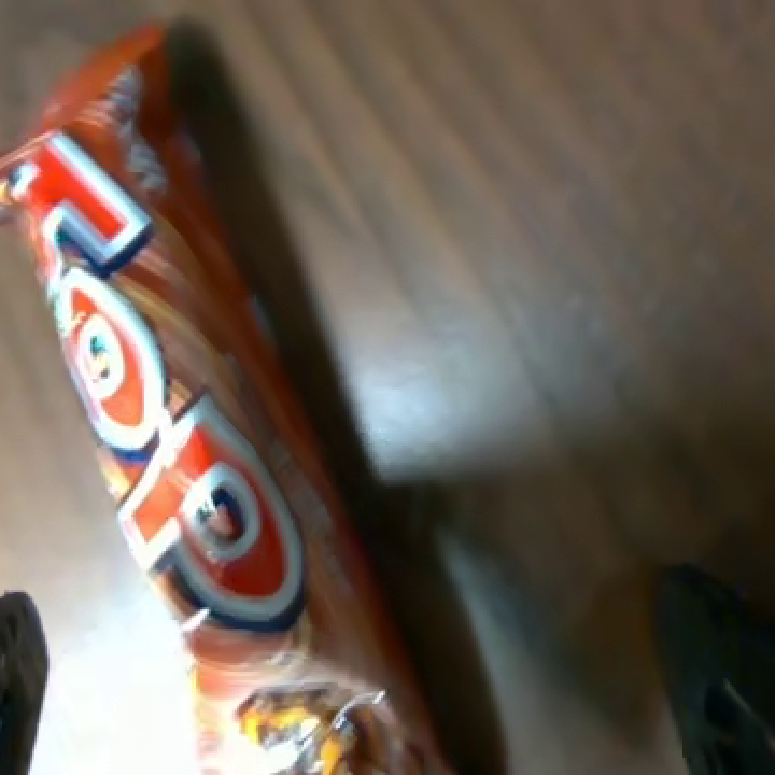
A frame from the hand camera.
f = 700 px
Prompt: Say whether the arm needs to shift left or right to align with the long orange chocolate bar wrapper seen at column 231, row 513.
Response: left

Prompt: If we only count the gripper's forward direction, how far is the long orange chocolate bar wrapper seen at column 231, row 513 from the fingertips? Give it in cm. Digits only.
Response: 1.4

